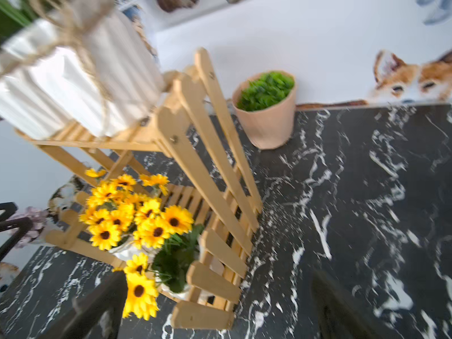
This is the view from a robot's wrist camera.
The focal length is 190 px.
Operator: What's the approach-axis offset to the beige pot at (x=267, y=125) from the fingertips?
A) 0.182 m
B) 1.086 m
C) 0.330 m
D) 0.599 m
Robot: C)
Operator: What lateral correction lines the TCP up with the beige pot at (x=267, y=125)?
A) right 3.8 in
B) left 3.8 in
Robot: A)
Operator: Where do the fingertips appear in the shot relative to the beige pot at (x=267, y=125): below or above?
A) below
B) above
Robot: A)
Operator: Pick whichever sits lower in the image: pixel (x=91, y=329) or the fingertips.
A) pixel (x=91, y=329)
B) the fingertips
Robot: A)
